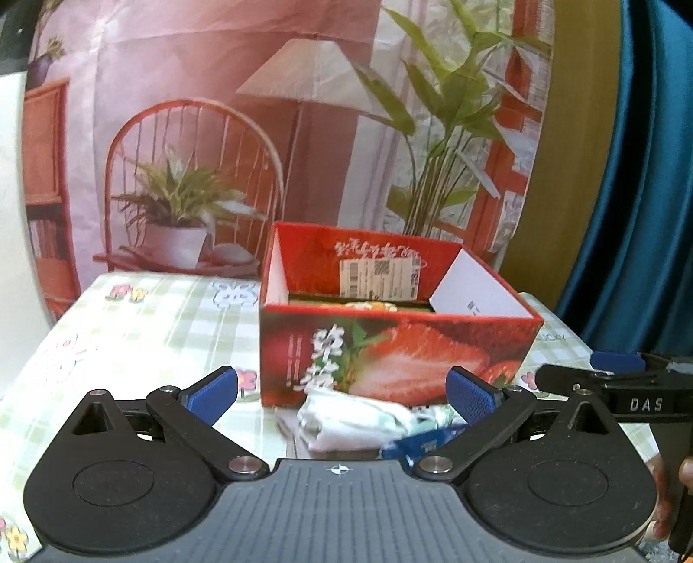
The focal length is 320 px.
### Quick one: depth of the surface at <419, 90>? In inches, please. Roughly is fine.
19 in

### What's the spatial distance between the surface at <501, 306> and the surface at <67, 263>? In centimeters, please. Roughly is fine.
91 cm

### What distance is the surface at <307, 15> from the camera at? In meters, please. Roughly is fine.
0.40 m

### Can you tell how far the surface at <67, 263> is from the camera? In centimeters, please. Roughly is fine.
59 cm

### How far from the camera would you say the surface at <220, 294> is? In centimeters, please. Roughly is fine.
49 cm

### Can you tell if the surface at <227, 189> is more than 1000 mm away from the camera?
no

